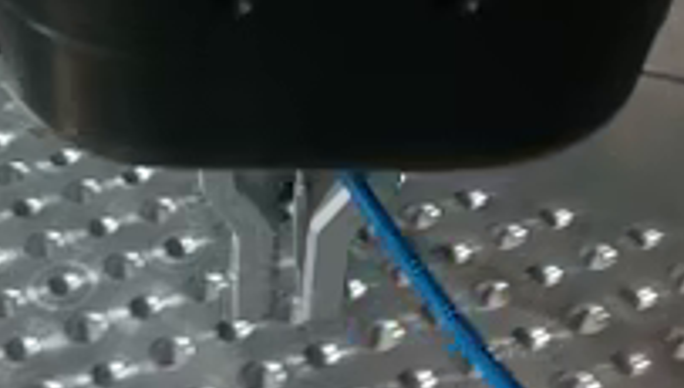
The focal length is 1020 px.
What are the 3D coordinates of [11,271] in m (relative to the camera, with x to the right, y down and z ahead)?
(-0.075, 0.018, 0.226)

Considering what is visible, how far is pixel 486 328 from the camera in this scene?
0.741 ft

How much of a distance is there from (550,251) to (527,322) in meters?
0.024

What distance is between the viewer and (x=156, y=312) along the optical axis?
22.1cm

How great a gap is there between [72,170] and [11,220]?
0.073 ft

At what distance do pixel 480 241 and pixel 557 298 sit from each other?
0.023m

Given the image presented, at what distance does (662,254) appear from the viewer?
248 millimetres

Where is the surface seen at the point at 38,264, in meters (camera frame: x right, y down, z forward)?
(-0.069, 0.016, 0.228)

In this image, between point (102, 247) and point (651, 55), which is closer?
point (102, 247)

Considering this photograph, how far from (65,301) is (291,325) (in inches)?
1.98

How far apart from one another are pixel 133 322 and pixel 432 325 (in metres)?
0.065

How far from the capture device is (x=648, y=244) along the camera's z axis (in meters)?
0.251

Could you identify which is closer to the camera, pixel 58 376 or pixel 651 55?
pixel 58 376

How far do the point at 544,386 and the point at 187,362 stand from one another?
0.073 metres

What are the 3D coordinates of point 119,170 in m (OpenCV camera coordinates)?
(-0.056, -0.006, 0.255)

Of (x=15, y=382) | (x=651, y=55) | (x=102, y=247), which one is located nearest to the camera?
(x=15, y=382)

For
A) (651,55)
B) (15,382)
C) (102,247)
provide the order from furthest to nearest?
(651,55) → (102,247) → (15,382)

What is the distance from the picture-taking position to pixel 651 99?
29.4 centimetres

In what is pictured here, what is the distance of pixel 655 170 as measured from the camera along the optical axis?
27.1 cm

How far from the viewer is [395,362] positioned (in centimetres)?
21.7

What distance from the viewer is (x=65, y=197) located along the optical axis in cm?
24.6

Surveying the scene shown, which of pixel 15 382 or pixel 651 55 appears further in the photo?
pixel 651 55

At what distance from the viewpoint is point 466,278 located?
23.7cm
